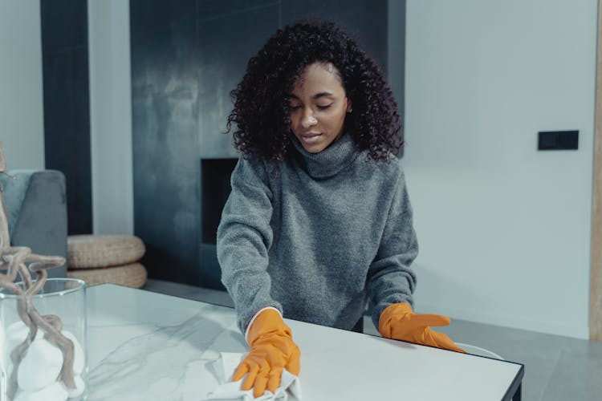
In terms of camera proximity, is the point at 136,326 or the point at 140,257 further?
the point at 140,257

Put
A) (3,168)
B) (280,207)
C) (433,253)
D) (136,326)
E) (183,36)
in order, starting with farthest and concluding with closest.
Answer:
(183,36) > (433,253) > (280,207) > (136,326) > (3,168)

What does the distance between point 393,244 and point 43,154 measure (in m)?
3.49

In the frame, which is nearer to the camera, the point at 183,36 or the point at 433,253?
the point at 433,253

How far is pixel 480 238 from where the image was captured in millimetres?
2141

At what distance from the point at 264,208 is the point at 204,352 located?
13.6 inches

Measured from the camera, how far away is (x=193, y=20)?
278 centimetres

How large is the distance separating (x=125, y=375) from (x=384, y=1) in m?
1.86

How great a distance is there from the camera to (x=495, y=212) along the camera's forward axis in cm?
210

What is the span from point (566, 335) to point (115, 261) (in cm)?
218

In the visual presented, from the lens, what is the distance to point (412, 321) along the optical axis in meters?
0.76

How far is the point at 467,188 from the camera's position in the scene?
7.09 feet

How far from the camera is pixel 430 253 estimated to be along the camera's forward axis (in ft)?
7.43

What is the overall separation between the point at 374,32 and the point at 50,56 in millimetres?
2653

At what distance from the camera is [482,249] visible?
7.02 ft

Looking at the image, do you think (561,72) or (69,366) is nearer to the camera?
(69,366)

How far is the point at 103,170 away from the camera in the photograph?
3.38m

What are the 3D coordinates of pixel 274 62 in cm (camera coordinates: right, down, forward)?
(-5, -27, 94)

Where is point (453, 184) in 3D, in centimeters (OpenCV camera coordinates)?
(69, -7, 219)

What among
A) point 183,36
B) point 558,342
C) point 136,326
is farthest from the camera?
point 183,36

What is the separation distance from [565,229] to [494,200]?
30 centimetres

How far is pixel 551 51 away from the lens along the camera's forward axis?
196cm

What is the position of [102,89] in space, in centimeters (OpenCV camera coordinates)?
(-138, -77, 335)
